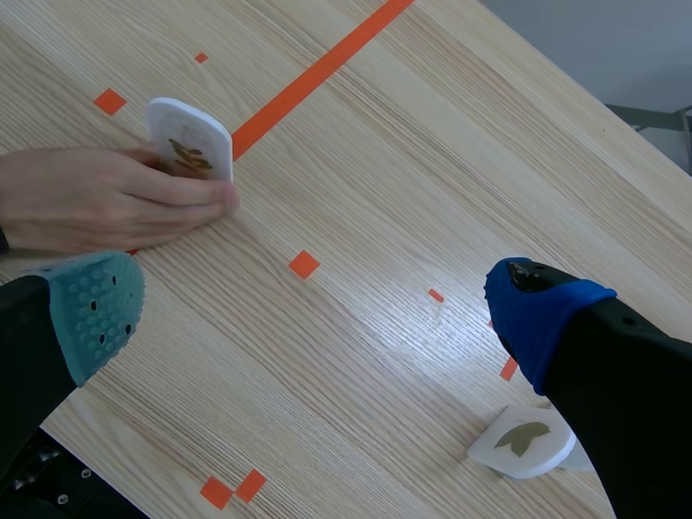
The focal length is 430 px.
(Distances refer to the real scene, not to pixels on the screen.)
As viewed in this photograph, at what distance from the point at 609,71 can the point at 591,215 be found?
1128mm

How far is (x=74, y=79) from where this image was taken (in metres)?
0.351

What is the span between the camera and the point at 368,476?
1.056 ft

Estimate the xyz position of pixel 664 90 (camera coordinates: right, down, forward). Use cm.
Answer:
(101.1, -54.2, 135.1)

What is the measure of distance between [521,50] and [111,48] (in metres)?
0.434

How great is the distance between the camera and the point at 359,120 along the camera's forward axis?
1.342ft

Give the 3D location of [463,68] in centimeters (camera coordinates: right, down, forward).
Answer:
(12.2, -20.7, 46.1)

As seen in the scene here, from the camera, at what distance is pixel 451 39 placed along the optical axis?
469 millimetres

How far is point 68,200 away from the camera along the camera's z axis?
270mm

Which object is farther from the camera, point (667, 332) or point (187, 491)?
point (667, 332)

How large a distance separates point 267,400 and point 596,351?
10.97 inches

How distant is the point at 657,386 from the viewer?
6.8cm

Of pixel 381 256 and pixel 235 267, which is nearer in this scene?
pixel 235 267

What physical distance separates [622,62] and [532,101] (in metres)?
1.061

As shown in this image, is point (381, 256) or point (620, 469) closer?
point (620, 469)

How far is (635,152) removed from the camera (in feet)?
1.622

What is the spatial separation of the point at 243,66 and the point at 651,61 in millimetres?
1358

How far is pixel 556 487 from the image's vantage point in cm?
35.6

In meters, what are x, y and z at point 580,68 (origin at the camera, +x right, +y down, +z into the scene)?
(0.701, -0.582, 1.286)

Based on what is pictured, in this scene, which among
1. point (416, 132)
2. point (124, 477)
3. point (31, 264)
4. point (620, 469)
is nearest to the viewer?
point (620, 469)

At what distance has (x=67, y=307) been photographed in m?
0.082

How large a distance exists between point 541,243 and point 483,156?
4.18 inches

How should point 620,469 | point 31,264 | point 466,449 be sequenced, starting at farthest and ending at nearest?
point 466,449 > point 31,264 > point 620,469
